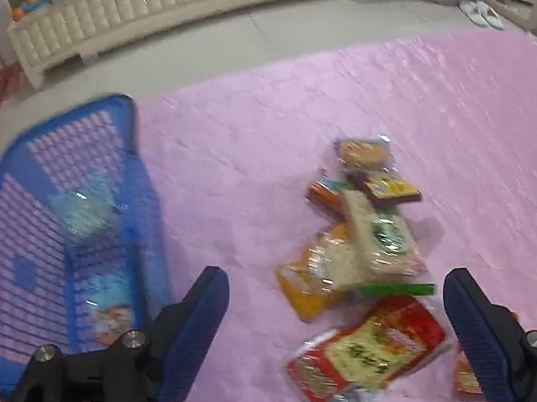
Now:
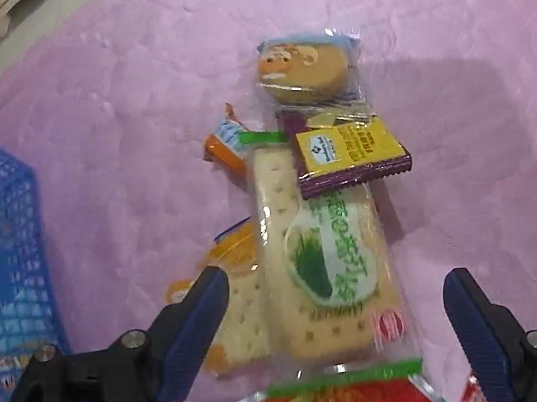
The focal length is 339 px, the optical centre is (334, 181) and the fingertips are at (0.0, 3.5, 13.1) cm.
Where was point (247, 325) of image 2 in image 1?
[344, 268]
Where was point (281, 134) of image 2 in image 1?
[353, 184]
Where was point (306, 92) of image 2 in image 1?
[369, 164]
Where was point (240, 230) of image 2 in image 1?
[331, 229]
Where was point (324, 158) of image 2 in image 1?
[382, 193]
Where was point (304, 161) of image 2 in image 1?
[372, 194]
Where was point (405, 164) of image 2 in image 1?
[419, 197]
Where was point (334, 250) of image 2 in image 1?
[389, 230]
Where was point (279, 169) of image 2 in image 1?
[360, 197]
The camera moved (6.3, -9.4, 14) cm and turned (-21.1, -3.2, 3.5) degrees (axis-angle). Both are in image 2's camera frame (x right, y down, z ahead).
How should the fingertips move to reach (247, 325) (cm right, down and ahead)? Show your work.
In image 1: (344, 268)
Lens distortion: significant, but it mostly cancels in the depth
With the camera's turn undone = (344, 268) rotated by (21.1, 3.2, -3.5) degrees = (364, 140)
Disparity in y = 140 - 325 = -185 px
Pixels from centre = 140 - 181 = -41 px
Depth = (focal length · move down - pixels from centre · move ahead) / disparity = (339 · (-9.4) - (-41) · 14) / (-185) = (-3186.6 - (-574)) / (-185) = -2612.6 / (-185) = 14.1 cm
Right of the camera ≈ -4.0 cm
Down from the camera ≈ 6.6 cm
Offset = (right, down, depth) - fingertips = (-4.0, 6.6, 14.1) - (0.0, 3.5, 13.1) = (-4.0, 3.1, 1.0) cm
Would the fingertips close on that exact spot? no
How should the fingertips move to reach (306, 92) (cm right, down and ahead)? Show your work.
In image 1: (369, 164)
Lens distortion: small
With the camera's turn undone = (369, 164) rotated by (21.1, 3.2, -3.5) degrees = (387, 27)
Disparity in x = 387 - 306 = 81 px
Pixels from centre = 387 - 334 = 53 px
Depth = (focal length · move right - pixels from centre · move ahead) / disparity = (339 · 6.3 - 53 · 14) / 81 = (2135.7 - 742) / 81 = 1393.7 / 81 = 17.2 cm
Right of the camera ≈ -1.5 cm
Down from the camera ≈ -4.7 cm
Offset = (right, down, depth) - fingertips = (-1.5, -4.7, 17.2) - (0.0, 3.5, 13.1) = (-1.5, -8.2, 4.1) cm
Would the fingertips close on that exact spot? no
